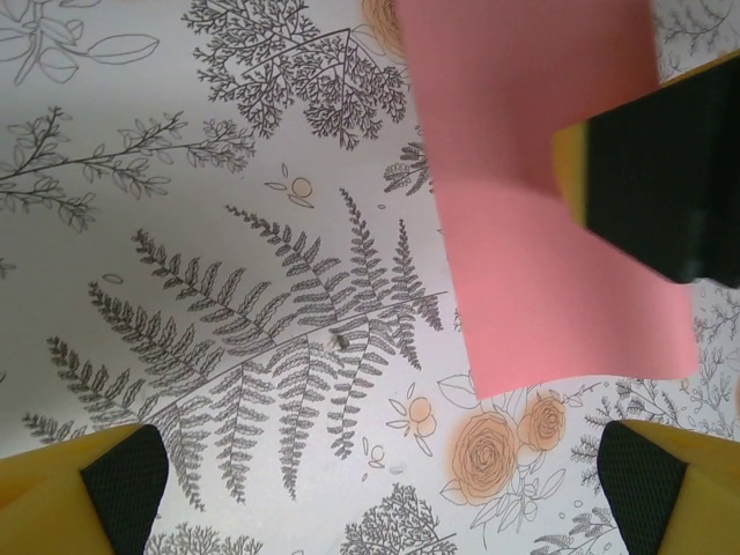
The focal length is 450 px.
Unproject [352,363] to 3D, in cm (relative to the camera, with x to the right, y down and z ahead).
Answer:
(-0.8, 3.2, 17.1)

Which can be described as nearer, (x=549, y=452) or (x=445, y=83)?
(x=445, y=83)

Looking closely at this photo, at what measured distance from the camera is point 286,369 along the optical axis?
158 millimetres

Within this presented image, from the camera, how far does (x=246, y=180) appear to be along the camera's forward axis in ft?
0.50

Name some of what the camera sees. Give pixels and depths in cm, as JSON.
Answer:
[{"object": "paper", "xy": [544, 266], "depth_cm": 19.2}]

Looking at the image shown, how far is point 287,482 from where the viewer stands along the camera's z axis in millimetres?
156

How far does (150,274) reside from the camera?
138 mm

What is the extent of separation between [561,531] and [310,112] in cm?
23.0

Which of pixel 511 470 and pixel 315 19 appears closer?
pixel 315 19

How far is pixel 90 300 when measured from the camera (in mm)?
130

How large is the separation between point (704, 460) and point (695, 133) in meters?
0.08

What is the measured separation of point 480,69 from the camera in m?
0.18

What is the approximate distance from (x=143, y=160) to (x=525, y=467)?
0.677ft

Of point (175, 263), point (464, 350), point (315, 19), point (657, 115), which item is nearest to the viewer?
point (657, 115)

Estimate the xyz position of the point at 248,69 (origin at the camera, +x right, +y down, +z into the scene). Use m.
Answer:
(-0.044, -0.072, 0.155)

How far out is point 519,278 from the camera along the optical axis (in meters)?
0.20

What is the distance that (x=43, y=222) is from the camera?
12.5 cm

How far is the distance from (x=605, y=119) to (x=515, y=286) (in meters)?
0.08
